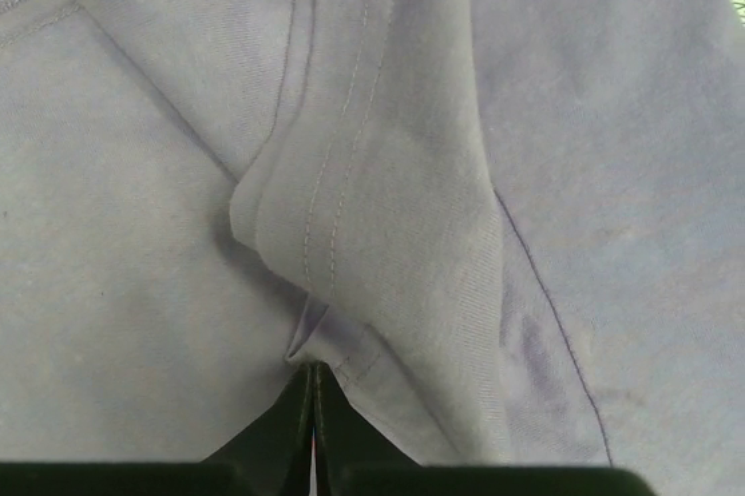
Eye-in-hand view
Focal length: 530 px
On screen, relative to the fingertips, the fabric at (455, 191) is higher.
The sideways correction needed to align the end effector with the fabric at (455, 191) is 0.03 meters to the right.
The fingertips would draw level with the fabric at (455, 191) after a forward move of 0.01 meters.
